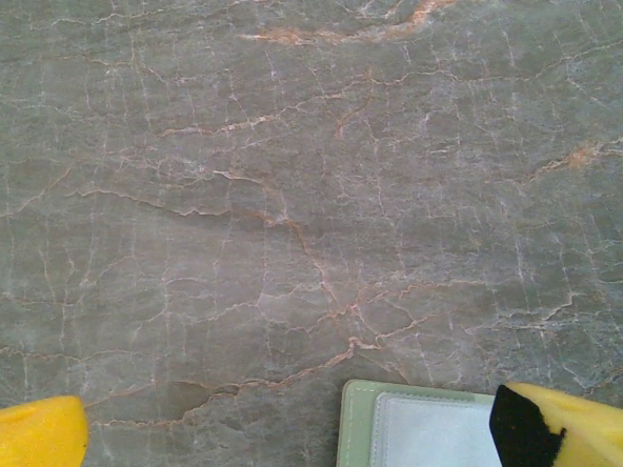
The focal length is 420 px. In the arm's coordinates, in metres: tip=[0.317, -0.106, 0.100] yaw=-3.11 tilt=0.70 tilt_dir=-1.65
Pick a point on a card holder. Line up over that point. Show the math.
Card holder: at (419, 451)
Where the gripper would land: (273, 382)
Error right in the image ≈ 0.058 m
Error up in the image ≈ -0.028 m
Image right, in the arm's axes = (cos(yaw), sin(yaw)) = (cos(-3.11), sin(-3.11)) = (-1.000, -0.032)
Image up, in the arm's axes = (-sin(yaw), cos(yaw)) = (0.032, -1.000)
Move = error right × image right + error up × image up = 0.058 × (-1.000, -0.032) + (-0.028) × (0.032, -1.000) = (-0.059, 0.026) m
Target = tip + move = (0.317, -0.106) + (-0.059, 0.026) = (0.258, -0.080) m
Distance to move = √((-0.059)² + 0.026²) = 0.064 m
Lined up before moving (within 0.02 m)? 0.064 ≥ 0.02, so no
